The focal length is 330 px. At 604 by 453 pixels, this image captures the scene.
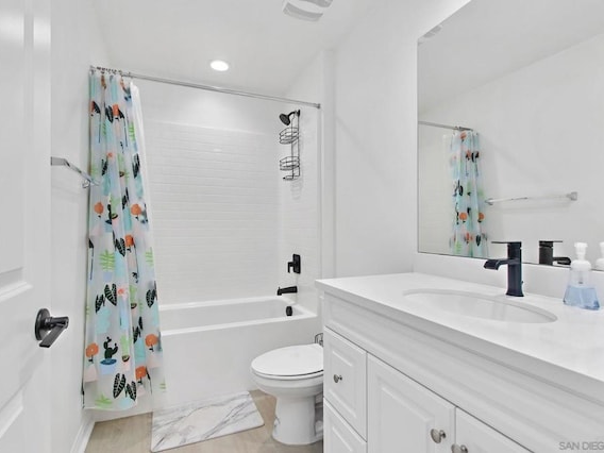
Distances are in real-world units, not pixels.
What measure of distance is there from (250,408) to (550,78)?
2246mm

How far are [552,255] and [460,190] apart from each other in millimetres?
453

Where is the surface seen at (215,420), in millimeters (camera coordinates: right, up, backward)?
(-520, -1162, -1954)

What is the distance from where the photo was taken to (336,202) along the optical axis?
2427 mm

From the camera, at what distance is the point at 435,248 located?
155 centimetres

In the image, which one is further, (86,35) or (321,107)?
(321,107)

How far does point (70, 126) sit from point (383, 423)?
1.77 m

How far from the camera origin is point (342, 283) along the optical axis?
4.30 feet

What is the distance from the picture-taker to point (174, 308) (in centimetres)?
282

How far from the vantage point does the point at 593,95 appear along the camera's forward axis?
0.97 m

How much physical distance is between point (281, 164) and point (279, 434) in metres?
2.23

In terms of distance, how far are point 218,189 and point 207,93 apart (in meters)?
0.91

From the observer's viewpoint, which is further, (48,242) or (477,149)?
(477,149)

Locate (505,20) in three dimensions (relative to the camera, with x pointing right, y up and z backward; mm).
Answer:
(766, 774, -1238)

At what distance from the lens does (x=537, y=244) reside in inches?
44.4

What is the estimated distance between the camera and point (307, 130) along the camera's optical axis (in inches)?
107

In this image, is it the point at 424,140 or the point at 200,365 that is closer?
the point at 424,140

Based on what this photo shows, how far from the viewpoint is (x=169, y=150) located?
117 inches

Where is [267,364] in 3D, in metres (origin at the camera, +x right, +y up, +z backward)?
(-0.19, -0.75, -1.79)

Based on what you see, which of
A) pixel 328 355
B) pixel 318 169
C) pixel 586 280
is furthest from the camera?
pixel 318 169

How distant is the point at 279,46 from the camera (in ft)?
7.95

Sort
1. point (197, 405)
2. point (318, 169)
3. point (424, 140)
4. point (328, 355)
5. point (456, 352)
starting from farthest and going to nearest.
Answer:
point (318, 169) → point (197, 405) → point (424, 140) → point (328, 355) → point (456, 352)

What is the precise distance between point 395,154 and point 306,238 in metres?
1.17
